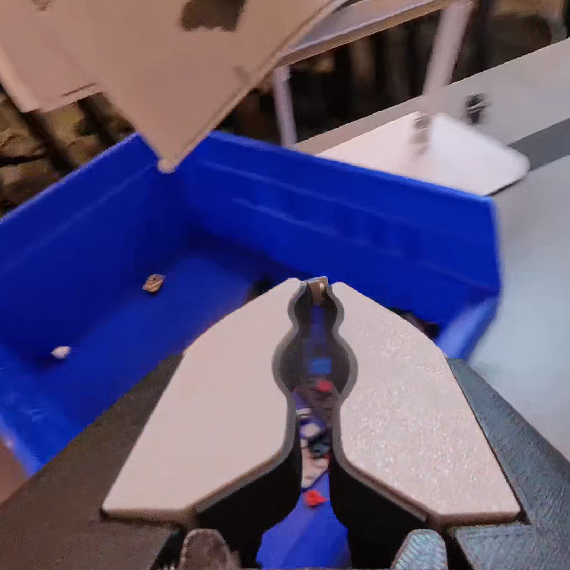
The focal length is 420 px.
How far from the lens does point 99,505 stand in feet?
0.21

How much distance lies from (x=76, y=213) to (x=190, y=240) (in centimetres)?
10.3

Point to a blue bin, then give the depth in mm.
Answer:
(64, 278), 342 mm

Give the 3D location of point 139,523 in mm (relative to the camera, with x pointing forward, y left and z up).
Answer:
(61, 21, -35)

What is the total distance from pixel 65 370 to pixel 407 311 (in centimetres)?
26.4

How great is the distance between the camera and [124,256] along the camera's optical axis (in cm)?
37.3

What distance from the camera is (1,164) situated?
2.16 m

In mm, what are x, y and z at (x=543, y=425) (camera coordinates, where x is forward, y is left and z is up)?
(213, -144, -78)

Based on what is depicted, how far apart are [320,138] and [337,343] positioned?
17.00 inches

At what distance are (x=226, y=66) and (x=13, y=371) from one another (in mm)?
224

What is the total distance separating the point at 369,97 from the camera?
2.07m

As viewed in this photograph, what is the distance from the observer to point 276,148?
28.5 centimetres

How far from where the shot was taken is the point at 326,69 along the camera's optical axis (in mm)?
2029

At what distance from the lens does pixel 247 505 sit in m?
0.07

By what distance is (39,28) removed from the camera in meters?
0.24
